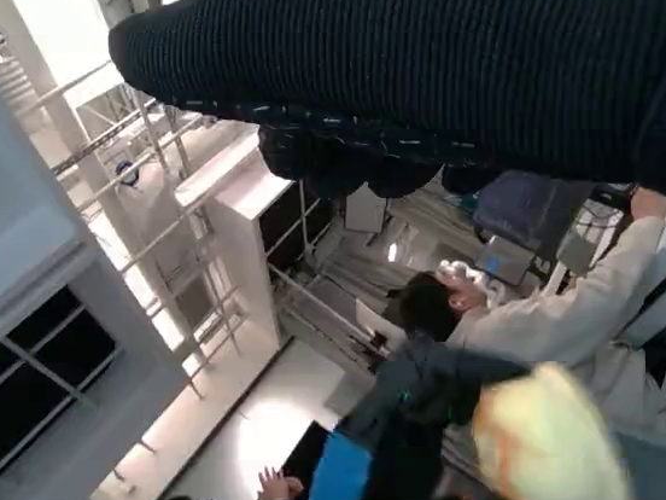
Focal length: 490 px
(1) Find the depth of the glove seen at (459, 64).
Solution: 6.2 cm
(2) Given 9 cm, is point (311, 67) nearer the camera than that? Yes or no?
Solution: yes
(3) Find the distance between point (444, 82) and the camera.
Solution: 6.4 cm
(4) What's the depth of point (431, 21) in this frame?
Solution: 6.2 cm
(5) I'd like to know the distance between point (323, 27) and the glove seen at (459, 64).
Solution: 2.0 cm
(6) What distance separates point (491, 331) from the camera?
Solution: 105.2 cm
